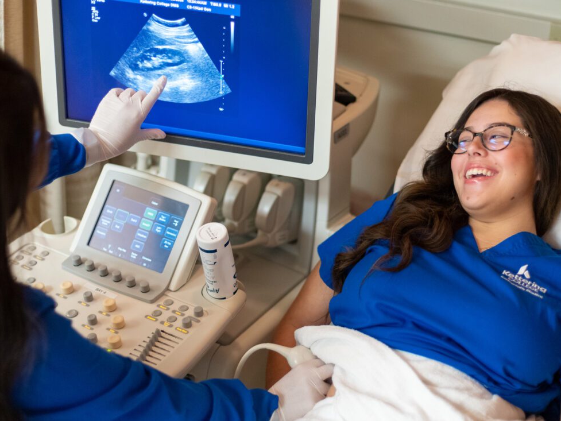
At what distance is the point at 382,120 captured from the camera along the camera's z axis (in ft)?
7.03

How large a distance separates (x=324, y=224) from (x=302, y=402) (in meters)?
0.52

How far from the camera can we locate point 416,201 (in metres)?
1.44

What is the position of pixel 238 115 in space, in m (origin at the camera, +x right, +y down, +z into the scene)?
(-0.09, -0.19, 1.46)

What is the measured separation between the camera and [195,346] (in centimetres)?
130

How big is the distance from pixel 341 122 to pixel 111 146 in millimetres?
513

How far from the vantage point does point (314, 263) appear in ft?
5.79

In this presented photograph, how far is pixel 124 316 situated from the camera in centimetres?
136

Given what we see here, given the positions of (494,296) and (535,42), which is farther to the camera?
(535,42)

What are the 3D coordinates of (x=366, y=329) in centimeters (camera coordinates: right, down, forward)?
(16, 23, 135)

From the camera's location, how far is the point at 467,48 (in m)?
1.89

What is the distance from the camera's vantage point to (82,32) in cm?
150

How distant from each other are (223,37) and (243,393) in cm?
69

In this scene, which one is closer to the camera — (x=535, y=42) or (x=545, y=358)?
(x=545, y=358)

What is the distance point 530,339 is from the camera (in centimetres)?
120

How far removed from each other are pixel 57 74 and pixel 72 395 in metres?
0.82

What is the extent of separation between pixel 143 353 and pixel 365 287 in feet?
1.40

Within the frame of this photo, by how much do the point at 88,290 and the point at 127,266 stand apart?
0.09 m

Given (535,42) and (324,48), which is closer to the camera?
(324,48)

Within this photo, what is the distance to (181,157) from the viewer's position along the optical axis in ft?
4.97

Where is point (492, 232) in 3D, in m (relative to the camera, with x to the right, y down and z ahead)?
(0.42, 0.04, 1.39)
